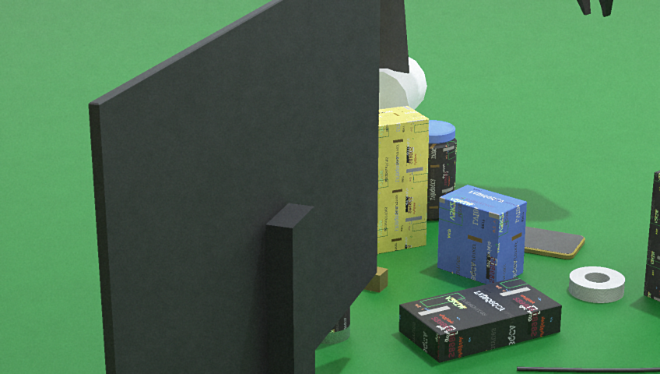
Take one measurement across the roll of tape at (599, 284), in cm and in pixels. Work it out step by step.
True span ≈ 6.8 cm
Edge pixels: (569, 284), (624, 284)
Span in the image = 624 - 569 = 55 px
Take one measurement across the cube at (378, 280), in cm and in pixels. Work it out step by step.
True span ≈ 3.2 cm
Edge pixels: (373, 290), (386, 268)
Span in the image = √((386 - 373)² + (290 - 268)²) = 26 px
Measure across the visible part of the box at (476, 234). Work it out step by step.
True span ≈ 11.1 cm
Edge pixels: (438, 232), (524, 237)
Span in the image = √((524 - 438)² + (237 - 232)²) = 86 px
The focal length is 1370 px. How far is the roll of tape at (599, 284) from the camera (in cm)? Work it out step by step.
Distance from the camera = focal length · true span / span in the image = 1370 · 6.8 / 55 = 169.4 cm
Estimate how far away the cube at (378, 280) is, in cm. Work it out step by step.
Distance from the camera = focal length · true span / span in the image = 1370 · 3.2 / 26 = 168.6 cm
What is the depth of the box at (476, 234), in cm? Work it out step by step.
Distance from the camera = focal length · true span / span in the image = 1370 · 11.1 / 86 = 176.8 cm
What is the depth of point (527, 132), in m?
2.33
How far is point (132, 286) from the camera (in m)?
0.96
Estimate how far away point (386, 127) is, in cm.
178.2
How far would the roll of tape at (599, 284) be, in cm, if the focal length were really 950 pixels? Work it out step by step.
Distance from the camera = focal length · true span / span in the image = 950 · 6.8 / 55 = 117.5 cm
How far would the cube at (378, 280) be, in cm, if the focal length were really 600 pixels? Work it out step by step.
Distance from the camera = focal length · true span / span in the image = 600 · 3.2 / 26 = 73.8 cm
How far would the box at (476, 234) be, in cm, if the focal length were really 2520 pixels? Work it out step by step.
Distance from the camera = focal length · true span / span in the image = 2520 · 11.1 / 86 = 325.3 cm
